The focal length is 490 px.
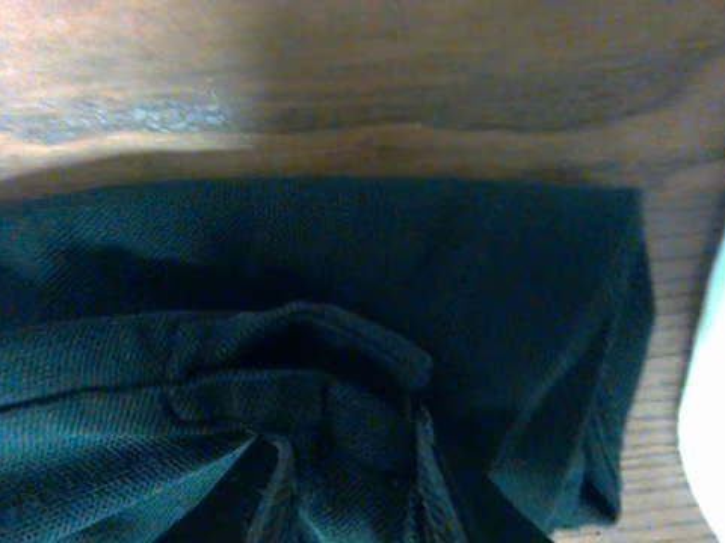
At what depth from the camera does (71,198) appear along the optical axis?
0.093 metres

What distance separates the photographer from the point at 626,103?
0.093 meters

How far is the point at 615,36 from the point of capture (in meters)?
0.089

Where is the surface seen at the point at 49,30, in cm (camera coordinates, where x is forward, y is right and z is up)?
(8.6, -5.6, 4.3)

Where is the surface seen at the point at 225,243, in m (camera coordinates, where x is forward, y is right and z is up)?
(0.094, -0.026, 0.005)

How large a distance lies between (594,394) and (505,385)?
20 millimetres

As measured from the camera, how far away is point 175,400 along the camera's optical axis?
0.313 ft

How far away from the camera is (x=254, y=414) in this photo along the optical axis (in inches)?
3.77

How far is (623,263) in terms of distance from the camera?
3.89 inches

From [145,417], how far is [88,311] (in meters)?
0.024

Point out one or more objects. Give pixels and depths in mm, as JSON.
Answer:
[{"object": "cloth", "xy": [254, 302], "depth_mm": 98}]

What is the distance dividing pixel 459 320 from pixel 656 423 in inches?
2.28

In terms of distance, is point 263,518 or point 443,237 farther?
point 443,237

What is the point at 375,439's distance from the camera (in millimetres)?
94

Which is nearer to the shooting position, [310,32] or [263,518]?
[263,518]

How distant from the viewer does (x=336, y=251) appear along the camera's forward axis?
9.5 centimetres

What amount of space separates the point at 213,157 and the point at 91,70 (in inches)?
1.04
